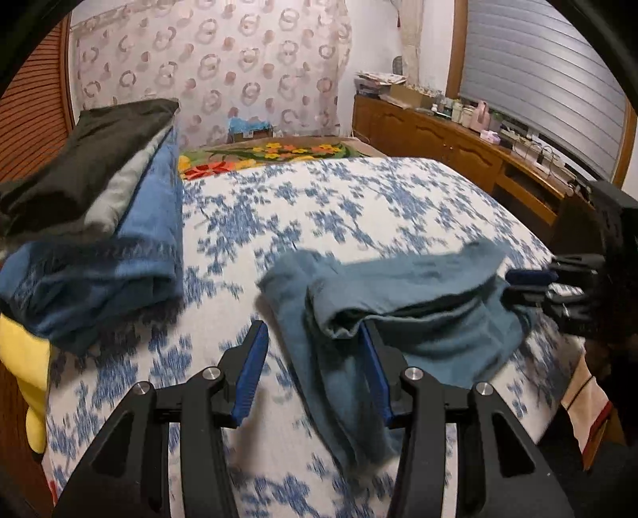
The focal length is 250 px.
the spot at pixel (294, 128) camera depth (cm) = 178
nearer to lens (the spot at pixel (428, 296) / the spot at pixel (205, 142)) = spot at pixel (428, 296)
camera depth of the spot at pixel (434, 201) (cm) = 31
the spot at pixel (298, 298) depth (from camera) (cm) = 16
the spot at pixel (434, 201) / the spot at pixel (205, 142) distance (cm) = 185
the spot at pixel (285, 449) vs the spot at pixel (313, 183) closest = spot at pixel (285, 449)
